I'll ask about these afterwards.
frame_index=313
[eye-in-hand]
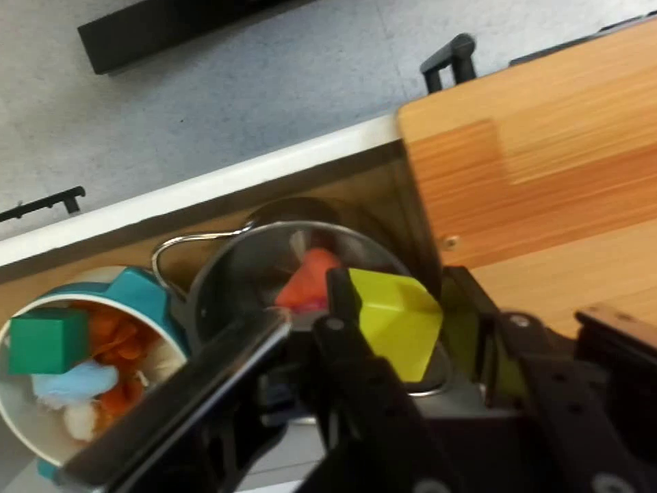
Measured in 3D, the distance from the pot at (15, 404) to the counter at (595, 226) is 344 mm.
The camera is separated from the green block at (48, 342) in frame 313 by 272 mm.
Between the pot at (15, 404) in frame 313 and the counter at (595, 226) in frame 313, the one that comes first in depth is the counter.
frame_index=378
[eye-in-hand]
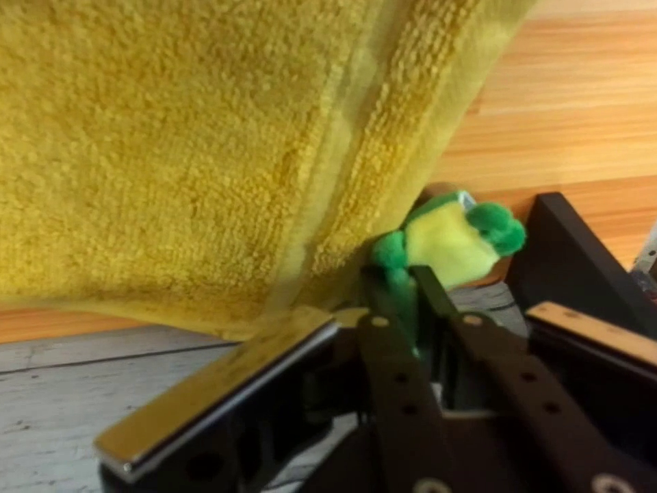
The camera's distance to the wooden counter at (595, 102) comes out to 162 mm.
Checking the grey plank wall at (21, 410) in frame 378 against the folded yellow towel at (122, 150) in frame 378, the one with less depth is the folded yellow towel.
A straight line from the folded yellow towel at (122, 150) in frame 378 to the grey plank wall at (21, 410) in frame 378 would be 98 mm long.
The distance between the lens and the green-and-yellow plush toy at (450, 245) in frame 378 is 162 mm.
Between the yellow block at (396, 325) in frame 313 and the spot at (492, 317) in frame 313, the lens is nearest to the spot at (492, 317) in frame 313.
